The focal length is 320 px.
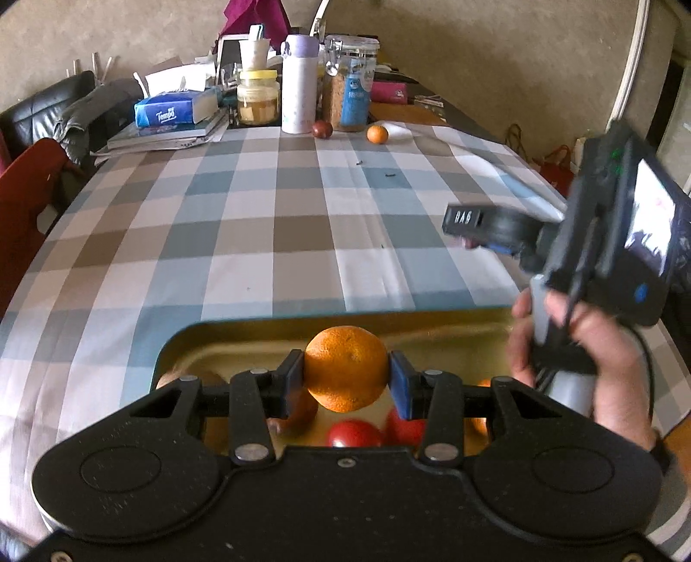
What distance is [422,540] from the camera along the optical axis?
0.037 metres

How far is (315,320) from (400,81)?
117.1cm

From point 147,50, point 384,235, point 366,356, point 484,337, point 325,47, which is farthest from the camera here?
point 147,50

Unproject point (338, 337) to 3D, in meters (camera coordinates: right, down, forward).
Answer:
(-0.004, 0.024, 0.137)

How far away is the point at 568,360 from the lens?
141 millimetres

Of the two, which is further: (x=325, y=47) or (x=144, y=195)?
(x=325, y=47)

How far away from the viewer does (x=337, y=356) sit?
13.2 cm

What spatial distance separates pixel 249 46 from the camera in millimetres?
526

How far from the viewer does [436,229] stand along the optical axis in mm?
380

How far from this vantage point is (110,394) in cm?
19.5

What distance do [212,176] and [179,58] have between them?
1338mm

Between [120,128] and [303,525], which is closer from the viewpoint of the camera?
[303,525]

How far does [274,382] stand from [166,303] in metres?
0.216

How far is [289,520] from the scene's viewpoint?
0.042 meters

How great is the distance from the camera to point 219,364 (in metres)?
0.228

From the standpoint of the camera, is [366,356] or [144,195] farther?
[144,195]

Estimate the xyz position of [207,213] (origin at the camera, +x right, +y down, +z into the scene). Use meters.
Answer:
(-0.174, -0.084, 0.365)

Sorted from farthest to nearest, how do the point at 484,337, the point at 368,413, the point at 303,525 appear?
the point at 484,337 → the point at 368,413 → the point at 303,525

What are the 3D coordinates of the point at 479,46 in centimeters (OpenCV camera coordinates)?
(74.7, -133.5, 135.3)

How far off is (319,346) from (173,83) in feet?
2.267

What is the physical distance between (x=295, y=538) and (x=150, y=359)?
243mm

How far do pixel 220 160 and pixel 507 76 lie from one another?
187.7cm

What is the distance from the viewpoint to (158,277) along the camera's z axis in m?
0.286
